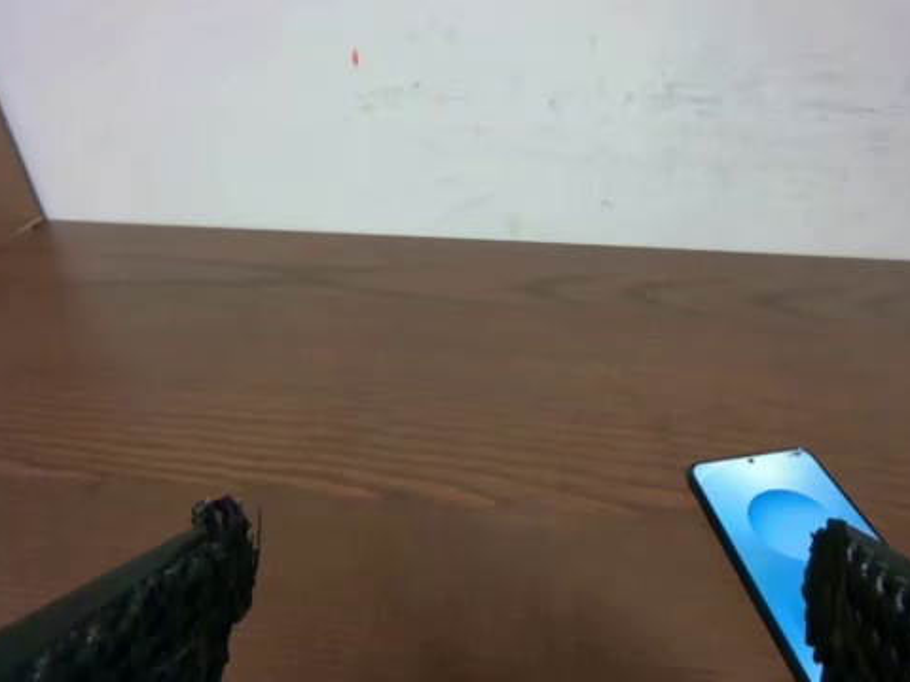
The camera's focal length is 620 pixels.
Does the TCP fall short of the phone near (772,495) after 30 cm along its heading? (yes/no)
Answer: no
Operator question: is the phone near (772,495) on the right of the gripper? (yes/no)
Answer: yes
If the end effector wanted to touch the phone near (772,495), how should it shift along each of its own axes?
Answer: right 12.8 cm, down 14.3 cm and forward 18.4 cm
